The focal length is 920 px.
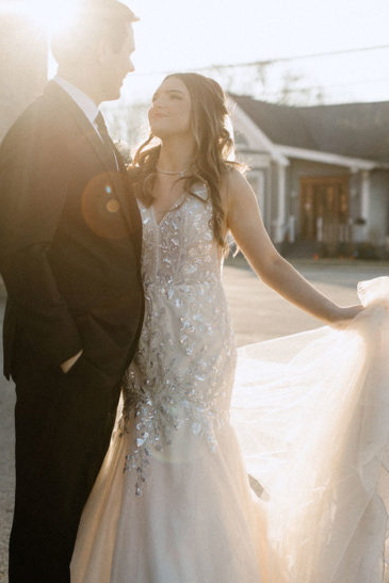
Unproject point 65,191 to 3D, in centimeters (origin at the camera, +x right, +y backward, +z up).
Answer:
(-38, -271, 30)

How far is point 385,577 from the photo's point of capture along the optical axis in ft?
9.91

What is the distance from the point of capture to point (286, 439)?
10.8 feet

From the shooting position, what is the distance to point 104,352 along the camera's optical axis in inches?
108

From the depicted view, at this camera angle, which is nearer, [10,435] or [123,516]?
[123,516]

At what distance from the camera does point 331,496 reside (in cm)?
295

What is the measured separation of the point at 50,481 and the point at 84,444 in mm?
149

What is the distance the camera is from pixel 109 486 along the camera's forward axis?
3036 mm

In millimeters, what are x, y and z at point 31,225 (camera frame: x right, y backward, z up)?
(-475, -2649, 193)

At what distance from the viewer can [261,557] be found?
3.04 m

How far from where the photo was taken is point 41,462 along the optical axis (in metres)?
2.82

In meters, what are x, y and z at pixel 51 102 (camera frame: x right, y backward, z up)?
(-0.44, -2.79, 0.58)

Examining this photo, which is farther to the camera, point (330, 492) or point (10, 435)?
point (10, 435)

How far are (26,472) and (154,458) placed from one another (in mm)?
400

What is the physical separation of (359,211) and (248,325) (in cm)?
2608

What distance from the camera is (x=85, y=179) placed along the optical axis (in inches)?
110

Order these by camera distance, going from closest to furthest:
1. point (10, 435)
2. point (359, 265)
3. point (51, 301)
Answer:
point (51, 301), point (10, 435), point (359, 265)

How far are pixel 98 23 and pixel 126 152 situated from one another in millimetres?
617

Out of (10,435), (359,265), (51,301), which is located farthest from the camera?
(359,265)

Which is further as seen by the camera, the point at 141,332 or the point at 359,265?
the point at 359,265

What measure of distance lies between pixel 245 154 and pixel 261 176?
1093 mm

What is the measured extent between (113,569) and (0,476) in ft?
7.90

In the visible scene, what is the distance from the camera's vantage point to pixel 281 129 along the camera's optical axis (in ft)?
131
